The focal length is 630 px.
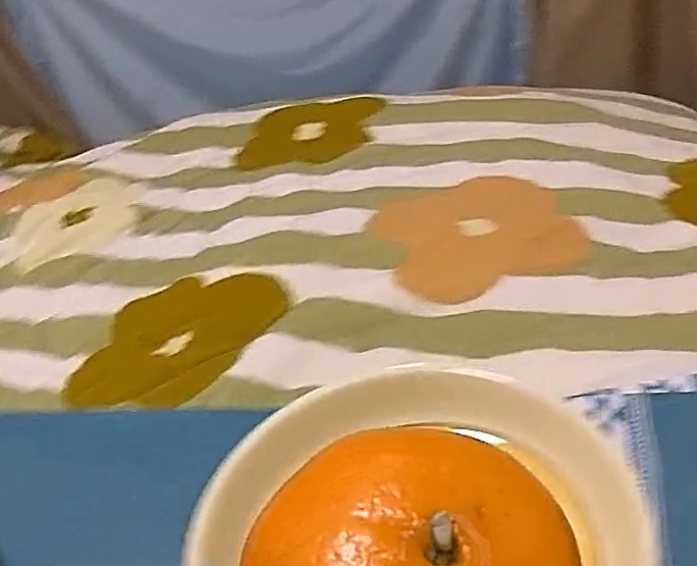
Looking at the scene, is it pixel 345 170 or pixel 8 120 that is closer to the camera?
pixel 345 170

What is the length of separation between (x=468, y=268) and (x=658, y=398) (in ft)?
1.48

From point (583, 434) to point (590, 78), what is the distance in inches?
47.67

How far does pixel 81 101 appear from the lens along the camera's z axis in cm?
159.7

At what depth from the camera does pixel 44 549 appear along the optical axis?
0.31m

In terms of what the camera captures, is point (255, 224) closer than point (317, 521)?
No

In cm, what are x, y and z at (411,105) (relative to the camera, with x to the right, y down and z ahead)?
(10.8, -33.5, 113.2)

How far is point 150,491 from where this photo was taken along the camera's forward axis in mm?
328

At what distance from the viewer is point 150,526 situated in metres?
0.31

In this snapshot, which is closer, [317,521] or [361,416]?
[317,521]

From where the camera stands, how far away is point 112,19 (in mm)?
1458

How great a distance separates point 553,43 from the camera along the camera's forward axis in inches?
49.26

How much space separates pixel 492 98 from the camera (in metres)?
1.11

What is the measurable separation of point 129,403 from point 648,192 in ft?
2.45

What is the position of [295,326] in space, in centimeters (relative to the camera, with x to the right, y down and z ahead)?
(-6.1, 4.9, 71.1)

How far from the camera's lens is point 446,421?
31.5cm

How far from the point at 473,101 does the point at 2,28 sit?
123.9cm
